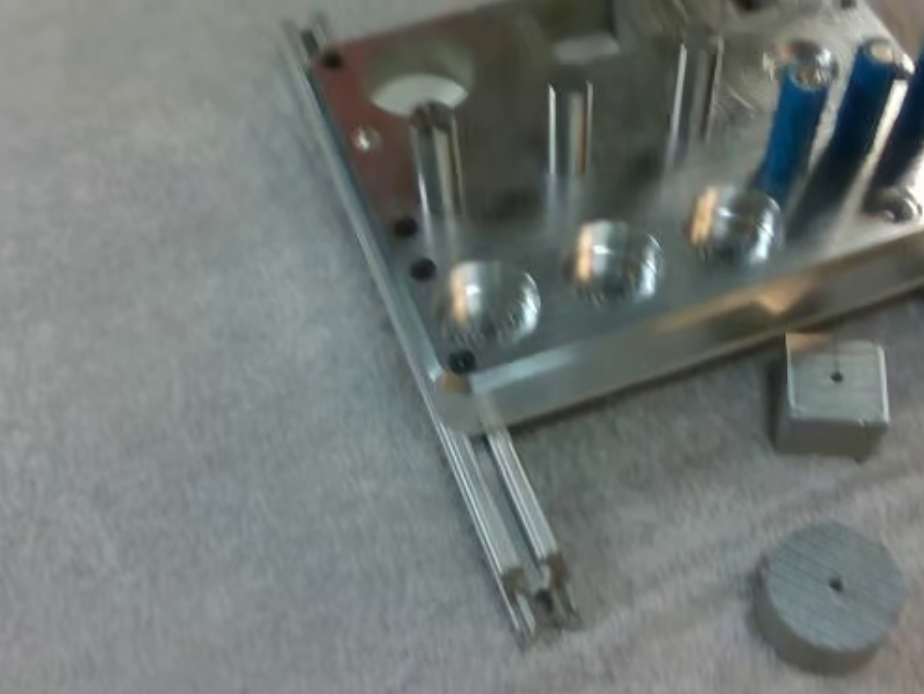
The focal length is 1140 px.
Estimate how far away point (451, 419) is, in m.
0.434
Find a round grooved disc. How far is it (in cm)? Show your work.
Position in the image: (831, 593)
Edges: (797, 666), (859, 534)
Span in pixels = sqrt((859 - 797)**2 + (666 - 534)**2) = 146 px
Actual span ~ 5.3 cm
Depth = focal length * actual span / span in pixels = 1140 * 5.3 / 146 = 41.4 cm
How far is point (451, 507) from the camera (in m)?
0.454
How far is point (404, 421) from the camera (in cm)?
47.2
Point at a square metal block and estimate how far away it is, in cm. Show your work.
Position in the image: (831, 414)
Edges: (830, 455), (839, 341)
Span in pixels = sqrt((839 - 830)**2 + (455 - 341)**2) = 114 px
Actual span ~ 4.6 cm
Depth = focal length * actual span / span in pixels = 1140 * 4.6 / 114 = 46.0 cm
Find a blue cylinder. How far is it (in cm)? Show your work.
Position in the image: (807, 83)
Edges: (776, 201), (810, 67)
Span in pixels = sqrt((810 - 776)**2 + (201 - 67)**2) = 138 px
Actual span ~ 5.1 cm
Depth = focal length * actual span / span in pixels = 1140 * 5.1 / 138 = 42.1 cm
